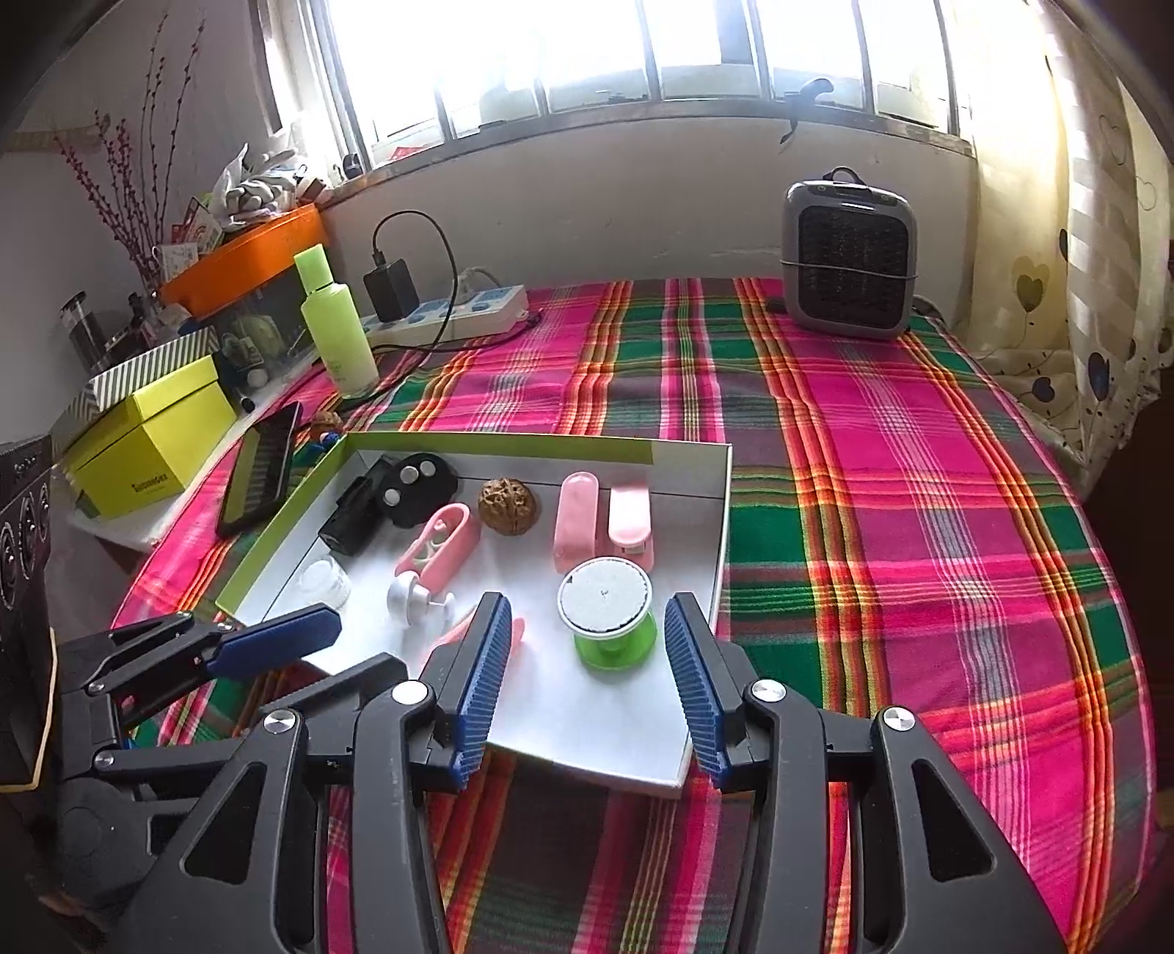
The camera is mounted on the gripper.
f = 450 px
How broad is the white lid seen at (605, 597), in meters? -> Around 0.033 meters, I'd say.
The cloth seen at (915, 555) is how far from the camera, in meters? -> It's about 0.173 meters away.
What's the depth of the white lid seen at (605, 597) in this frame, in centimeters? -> Close to 15.6 centimeters.
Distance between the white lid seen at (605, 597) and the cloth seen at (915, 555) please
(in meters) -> Just about 0.153 meters.
